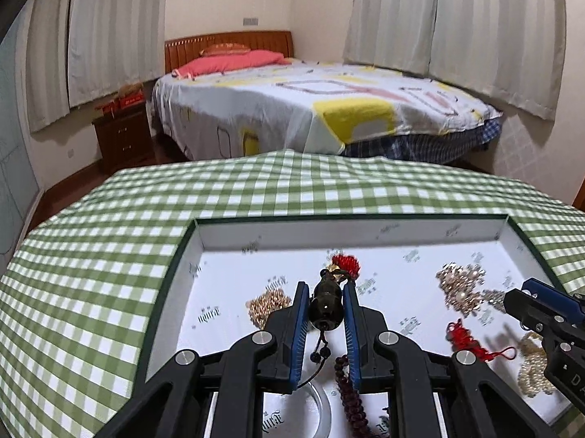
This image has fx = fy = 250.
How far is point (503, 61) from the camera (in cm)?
93.1
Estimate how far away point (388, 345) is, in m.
0.072
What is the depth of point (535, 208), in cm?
32.0
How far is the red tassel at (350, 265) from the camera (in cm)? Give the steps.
Physical span: about 2.2 cm
Edges: (337, 255), (359, 271)
Span in pixels = sqrt((359 - 337)^2 + (271 - 255)^2) = 27 px
Depth = focal length * physical span / span in pixels = 250 * 2.2 / 27 = 20.4 cm
